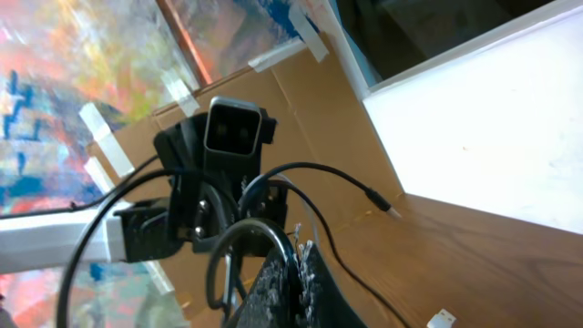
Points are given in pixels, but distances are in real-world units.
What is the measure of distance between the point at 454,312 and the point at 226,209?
0.462 metres

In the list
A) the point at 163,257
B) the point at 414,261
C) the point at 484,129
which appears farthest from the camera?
the point at 414,261

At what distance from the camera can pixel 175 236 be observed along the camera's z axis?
0.251 metres

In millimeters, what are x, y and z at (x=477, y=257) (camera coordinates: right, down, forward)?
(363, 183, 563)

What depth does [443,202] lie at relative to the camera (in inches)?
32.46

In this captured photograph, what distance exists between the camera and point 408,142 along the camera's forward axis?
2.819ft

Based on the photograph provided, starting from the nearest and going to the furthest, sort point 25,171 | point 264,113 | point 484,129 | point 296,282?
point 296,282, point 264,113, point 484,129, point 25,171

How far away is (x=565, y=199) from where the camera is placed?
497 mm

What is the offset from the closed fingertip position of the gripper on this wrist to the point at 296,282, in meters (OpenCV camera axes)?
(0.002, -0.004, -0.021)

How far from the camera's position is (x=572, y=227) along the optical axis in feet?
1.664

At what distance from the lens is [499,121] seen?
0.547 m

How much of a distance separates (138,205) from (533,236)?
665 millimetres

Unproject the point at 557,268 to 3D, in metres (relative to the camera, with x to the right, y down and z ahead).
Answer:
(0.421, 0.166, 0.458)

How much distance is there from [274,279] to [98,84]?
0.994m

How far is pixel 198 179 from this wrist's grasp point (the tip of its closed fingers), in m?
0.156

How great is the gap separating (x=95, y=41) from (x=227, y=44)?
378 mm

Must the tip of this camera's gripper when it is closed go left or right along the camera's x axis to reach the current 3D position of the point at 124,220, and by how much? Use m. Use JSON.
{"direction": "left", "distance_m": 0.165}

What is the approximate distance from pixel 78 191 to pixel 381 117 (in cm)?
93.5

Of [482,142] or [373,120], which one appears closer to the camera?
[482,142]

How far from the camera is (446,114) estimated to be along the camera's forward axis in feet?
2.189

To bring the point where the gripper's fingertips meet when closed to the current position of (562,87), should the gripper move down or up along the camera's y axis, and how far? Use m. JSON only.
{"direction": "up", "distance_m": 0.143}

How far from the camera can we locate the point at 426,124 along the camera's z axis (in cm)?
75.1

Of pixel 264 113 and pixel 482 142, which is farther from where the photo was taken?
pixel 482 142

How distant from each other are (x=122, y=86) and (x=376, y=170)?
2.750 feet

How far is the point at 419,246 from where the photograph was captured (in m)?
0.684

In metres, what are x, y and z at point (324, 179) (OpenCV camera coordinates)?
(0.117, 0.058, 0.966)

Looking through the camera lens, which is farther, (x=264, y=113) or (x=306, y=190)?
(x=306, y=190)
